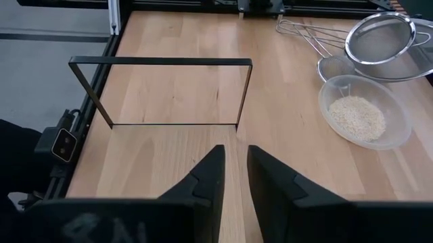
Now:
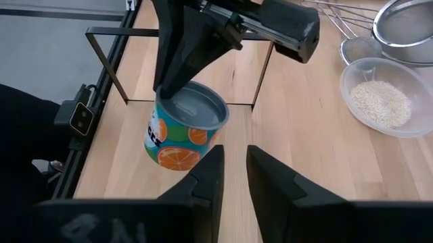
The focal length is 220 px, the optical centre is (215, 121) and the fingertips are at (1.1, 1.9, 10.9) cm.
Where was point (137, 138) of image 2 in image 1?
[123, 161]
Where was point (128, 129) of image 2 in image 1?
[114, 153]
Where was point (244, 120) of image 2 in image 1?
[229, 140]
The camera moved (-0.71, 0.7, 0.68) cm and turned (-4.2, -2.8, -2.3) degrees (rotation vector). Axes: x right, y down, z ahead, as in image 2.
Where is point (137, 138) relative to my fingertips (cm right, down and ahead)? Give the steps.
Match in image 1: (123, 161)
Lens distortion: small
Without the rotation = (123, 161) rotated by (4.2, 2.8, 2.3) degrees = (135, 141)
Disparity in y = 141 − 138 = 3 px, too small to triangulate
Estimated depth ≈ 31.6 cm
Right of the camera ≈ -11.4 cm
Down from the camera ≈ 2.5 cm
From the fingertips = (right, down, depth) − fingertips = (-11.4, 2.5, 31.6) − (1.1, 1.9, 10.9) = (-12.5, 0.6, 20.7) cm
Between the fingers? no
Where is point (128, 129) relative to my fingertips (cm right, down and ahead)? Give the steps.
Match in image 1: (114, 153)
Lens distortion: small
Without the rotation = (114, 153) rotated by (4.2, 2.8, 2.3) degrees = (127, 132)
Disparity in y = 132 − 129 = 3 px, too small to triangulate
Estimated depth ≈ 32.2 cm
Right of the camera = (x − centre x) × depth ÷ focal length = (128 − 215) × 32.2 ÷ 220 = -12.7 cm
Down from the camera = (y − centre y) × depth ÷ focal length = (129 − 121) × 32.2 ÷ 220 = 1.2 cm
From the fingertips = (right, down, depth) − fingertips = (-12.7, 1.2, 32.2) − (1.1, 1.9, 10.9) = (-13.8, -0.7, 21.3) cm
Between the fingers? no
